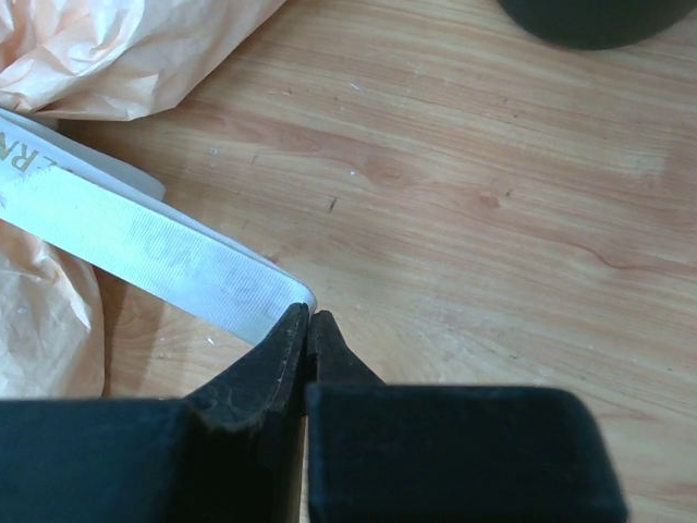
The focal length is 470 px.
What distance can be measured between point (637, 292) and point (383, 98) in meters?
0.142

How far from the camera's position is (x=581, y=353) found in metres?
0.211

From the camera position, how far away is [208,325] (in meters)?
0.226

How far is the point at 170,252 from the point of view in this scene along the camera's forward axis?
0.475ft

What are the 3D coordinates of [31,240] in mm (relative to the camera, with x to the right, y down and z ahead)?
(-126, -8, 178)

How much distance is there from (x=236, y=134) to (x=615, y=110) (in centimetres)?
17.2

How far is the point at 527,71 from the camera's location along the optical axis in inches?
8.31

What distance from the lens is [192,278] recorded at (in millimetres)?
145

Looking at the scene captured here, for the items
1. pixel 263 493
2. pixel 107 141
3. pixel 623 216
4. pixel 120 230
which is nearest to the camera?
pixel 263 493

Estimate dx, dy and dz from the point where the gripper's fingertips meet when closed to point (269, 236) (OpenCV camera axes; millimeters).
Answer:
(-26, -29, 74)

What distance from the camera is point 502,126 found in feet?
0.697

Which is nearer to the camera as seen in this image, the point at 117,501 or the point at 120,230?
the point at 117,501

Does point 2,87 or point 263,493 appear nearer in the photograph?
point 263,493

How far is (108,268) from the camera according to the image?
6.00 inches

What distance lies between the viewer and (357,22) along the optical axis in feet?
0.713

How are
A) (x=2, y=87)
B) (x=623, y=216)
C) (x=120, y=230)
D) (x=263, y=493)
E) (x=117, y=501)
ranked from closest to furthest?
(x=117, y=501)
(x=263, y=493)
(x=120, y=230)
(x=2, y=87)
(x=623, y=216)

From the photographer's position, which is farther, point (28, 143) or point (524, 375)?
point (524, 375)

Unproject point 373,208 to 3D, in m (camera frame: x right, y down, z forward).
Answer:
(0.011, -0.025, 0.218)

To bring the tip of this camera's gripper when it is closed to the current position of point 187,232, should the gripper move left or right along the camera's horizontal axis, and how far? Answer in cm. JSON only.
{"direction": "left", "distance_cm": 3.8}

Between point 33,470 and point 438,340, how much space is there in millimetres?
197

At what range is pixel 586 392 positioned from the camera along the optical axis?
21.1cm

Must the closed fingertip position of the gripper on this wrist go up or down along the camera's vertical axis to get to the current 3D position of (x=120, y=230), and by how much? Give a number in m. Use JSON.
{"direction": "up", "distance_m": 0.027}

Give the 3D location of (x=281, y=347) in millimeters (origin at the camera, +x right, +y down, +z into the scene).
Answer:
(-15, 19, 104)

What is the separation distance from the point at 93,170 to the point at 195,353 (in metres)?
0.104

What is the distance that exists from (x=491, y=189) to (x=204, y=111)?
0.464 ft

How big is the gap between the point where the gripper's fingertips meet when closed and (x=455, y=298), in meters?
0.091

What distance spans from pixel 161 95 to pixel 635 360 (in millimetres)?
236
